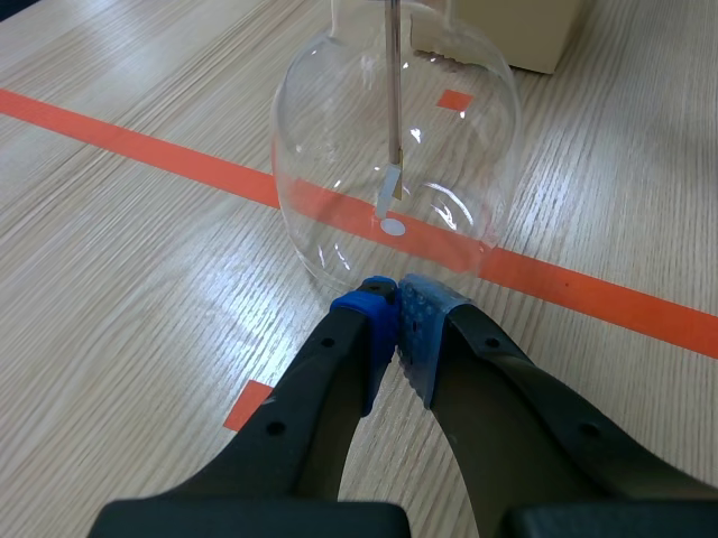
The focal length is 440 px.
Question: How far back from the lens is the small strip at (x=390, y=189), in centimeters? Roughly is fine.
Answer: 23 centimeters

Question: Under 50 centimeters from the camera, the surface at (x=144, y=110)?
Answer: yep

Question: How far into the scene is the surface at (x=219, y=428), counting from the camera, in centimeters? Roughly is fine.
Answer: 16 centimeters

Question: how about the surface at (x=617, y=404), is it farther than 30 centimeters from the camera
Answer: nope

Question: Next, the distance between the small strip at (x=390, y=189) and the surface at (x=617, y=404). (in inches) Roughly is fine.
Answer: 5 inches

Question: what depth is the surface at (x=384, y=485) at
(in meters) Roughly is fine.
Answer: 0.15 meters

